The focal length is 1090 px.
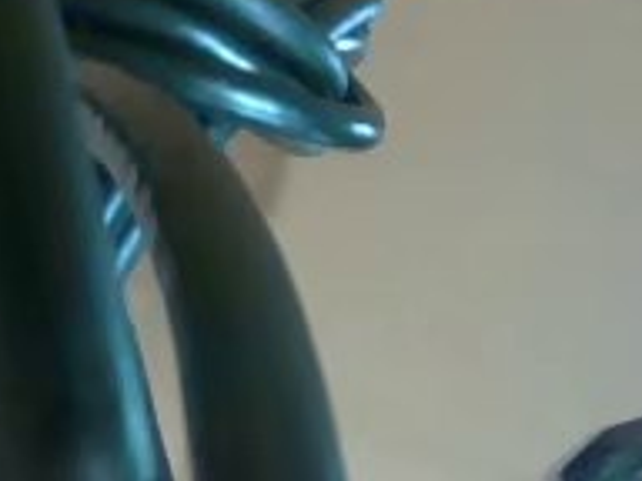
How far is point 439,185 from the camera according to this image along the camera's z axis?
94.0 cm

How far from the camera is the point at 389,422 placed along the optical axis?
98.6cm

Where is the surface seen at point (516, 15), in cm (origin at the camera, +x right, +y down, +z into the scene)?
(15.6, -18.5, 90.8)

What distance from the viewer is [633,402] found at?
3.087 feet

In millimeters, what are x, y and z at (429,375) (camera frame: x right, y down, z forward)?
(90, 116, 971)

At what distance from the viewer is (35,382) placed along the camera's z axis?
59 mm

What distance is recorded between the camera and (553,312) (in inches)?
37.06

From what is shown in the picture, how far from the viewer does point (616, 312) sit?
36.68 inches

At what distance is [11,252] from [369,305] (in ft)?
2.998

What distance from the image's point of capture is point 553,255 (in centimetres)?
93.3

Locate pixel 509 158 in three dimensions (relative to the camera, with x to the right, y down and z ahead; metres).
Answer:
(0.152, -0.069, 0.927)

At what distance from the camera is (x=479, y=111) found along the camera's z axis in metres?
0.925

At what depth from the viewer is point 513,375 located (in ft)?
3.139
